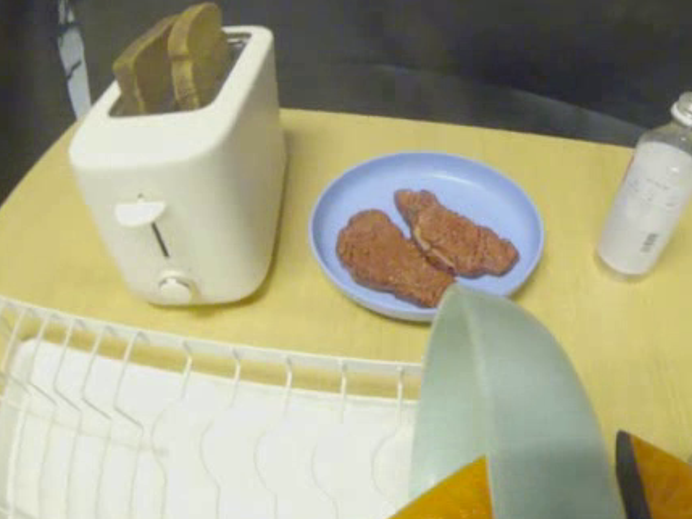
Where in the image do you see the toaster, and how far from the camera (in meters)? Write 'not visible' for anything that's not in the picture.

(181, 178), 0.341 metres

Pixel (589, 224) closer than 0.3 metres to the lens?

No.

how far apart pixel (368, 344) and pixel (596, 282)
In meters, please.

0.211 metres.

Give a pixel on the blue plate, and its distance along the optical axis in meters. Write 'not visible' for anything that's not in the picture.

(386, 190), 0.516 metres

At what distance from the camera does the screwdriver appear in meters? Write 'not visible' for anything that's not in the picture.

not visible

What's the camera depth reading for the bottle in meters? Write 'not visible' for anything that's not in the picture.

0.355 metres.

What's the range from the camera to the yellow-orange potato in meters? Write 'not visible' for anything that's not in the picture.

not visible

